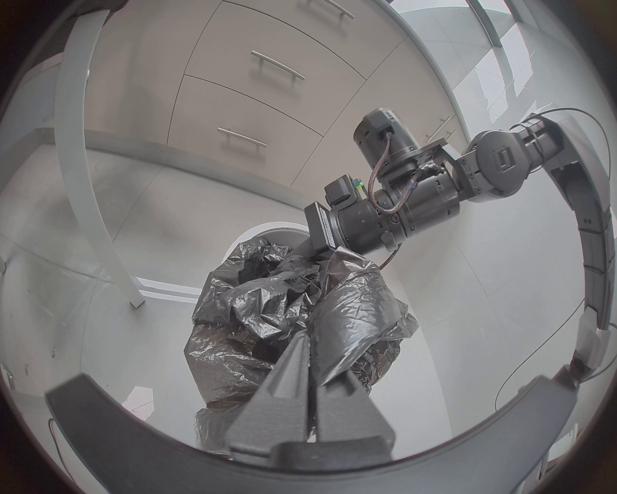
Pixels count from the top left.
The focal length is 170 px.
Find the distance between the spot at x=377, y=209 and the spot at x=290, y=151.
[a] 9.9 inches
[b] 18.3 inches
[b] 18.3 inches
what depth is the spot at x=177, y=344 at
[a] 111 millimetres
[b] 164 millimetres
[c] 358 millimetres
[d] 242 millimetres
[d] 242 millimetres
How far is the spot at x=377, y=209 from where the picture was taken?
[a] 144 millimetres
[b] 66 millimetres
[a] 144 millimetres
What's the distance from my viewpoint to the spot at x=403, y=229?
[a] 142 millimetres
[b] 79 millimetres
[a] 142 millimetres
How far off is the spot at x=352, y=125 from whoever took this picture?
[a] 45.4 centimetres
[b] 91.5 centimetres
[a] 45.4 centimetres
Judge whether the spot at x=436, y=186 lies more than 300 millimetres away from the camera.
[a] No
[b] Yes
[a] No
